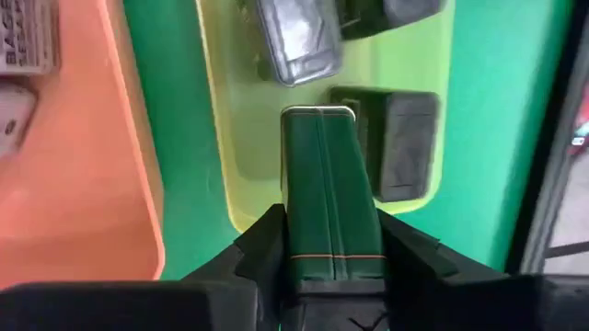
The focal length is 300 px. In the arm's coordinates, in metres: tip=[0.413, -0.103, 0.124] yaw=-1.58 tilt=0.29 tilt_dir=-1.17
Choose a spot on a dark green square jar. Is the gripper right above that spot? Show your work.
Dark green square jar: pixel (320, 175)
Going straight down, the gripper lands at: (271, 155)
Gap right in the picture ~ -0.006 m (as if seen from straight overhead; perspective puts the point's pixel right of the landing spot)
Gap up in the picture ~ 0.018 m (as if seen from straight overhead; perspective puts the point's pixel below the landing spot)
Picture right, in the arm's axes = (cos(yaw), sin(yaw)) = (cos(-1.58), sin(-1.58)) = (-0.009, -1.000)
Picture up, in the arm's axes = (-sin(yaw), cos(yaw)) = (1.000, -0.009)
Move = gap right * picture right + gap up * picture up = -0.006 * (-0.009, -1.000) + 0.018 * (1.000, -0.009) = (0.018, 0.006) m
Goal = tip + move = (0.413, -0.103) + (0.018, 0.006) = (0.431, -0.097) m
Length of the move = sqrt(0.018**2 + 0.006**2) = 0.019 m
Lined up (within 0.02 m)? 0.019 < 0.02, so yes
